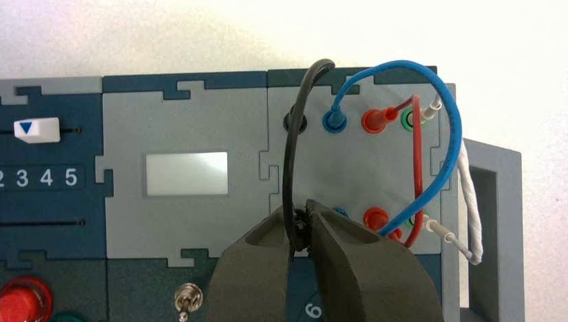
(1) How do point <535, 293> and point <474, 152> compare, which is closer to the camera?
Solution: Point <474, 152> is closer.
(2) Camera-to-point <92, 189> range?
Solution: Its depth is about 176 millimetres.
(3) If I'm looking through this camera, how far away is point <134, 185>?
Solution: I'd say 176 millimetres.
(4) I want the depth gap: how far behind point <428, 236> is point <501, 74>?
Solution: by 83 millimetres
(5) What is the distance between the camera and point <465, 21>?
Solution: It's roughly 255 millimetres from the lens.
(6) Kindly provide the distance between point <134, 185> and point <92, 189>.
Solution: Just about 26 millimetres.
